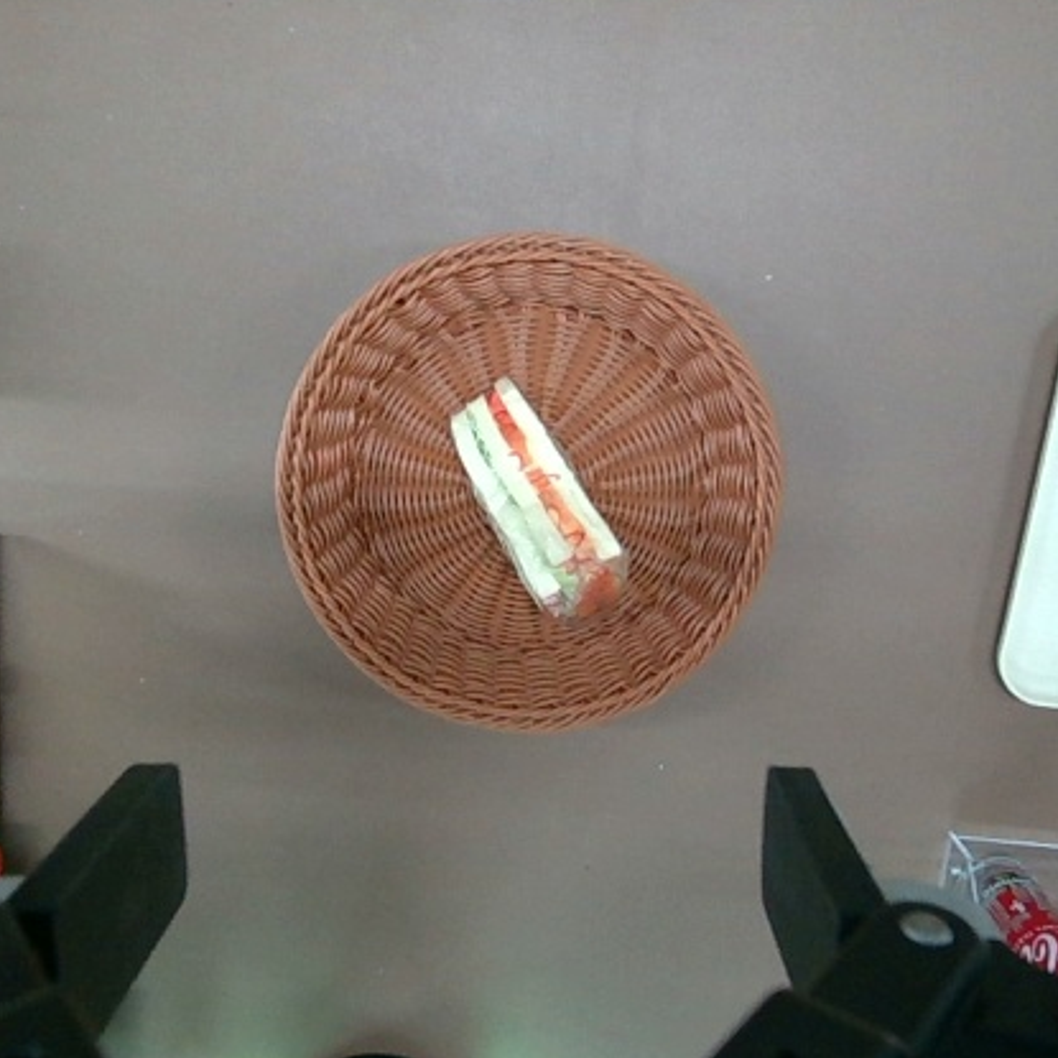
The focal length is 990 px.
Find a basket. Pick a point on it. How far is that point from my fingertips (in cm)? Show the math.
Where the fingertips would meet: at (481, 781), depth: about 16.3 cm
Basket: at (370, 529), depth: about 61.9 cm
Ahead = object depth - fingertip depth = 61.9 - 16.3 = 45.6 cm
Right of the fingertips: about -10.3 cm
Down from the fingertips: about -1.2 cm
Straight-line distance = sqrt(ahead^2 + right^2 + down^2) = sqrt(45.6^2 + (-10.3)^2 + (-1.2)^2) = 46.8 cm
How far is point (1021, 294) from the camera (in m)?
0.610
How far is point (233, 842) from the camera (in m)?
0.669
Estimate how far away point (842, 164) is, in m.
0.595
